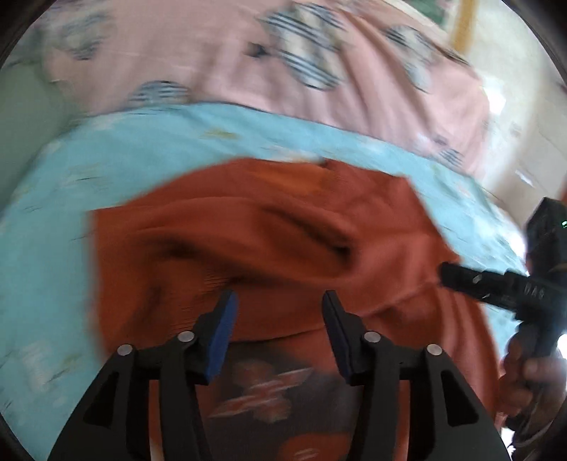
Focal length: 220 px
Input: Determine whether pixel column 233, row 62 is positioned farther from the camera than pixel column 379, row 319.
Output: Yes
Input: In this picture, how far from the camera is pixel column 438, row 110 (cm)?
Output: 44.4 cm, roughly.
Input: Pixel column 409, row 255 vs pixel column 412, row 116, which is nearer the lens?
Output: Looks like pixel column 409, row 255.
Input: From this vantage point, how far off is pixel column 398, row 301 (cm)?
Output: Depth: 22.8 cm.
Input: how far is pixel column 233, row 62 from pixel column 379, row 319 in real life
(in cm)
Output: My estimate is 48.7 cm.
Input: How far from the camera would you say pixel column 384, row 116 is (cm)?
Output: It's about 45.6 cm away.
Input: How far apart are pixel column 398, row 301 and pixel column 438, row 110 in real space, point to point (cm)?
Output: They're about 61.0 cm apart.
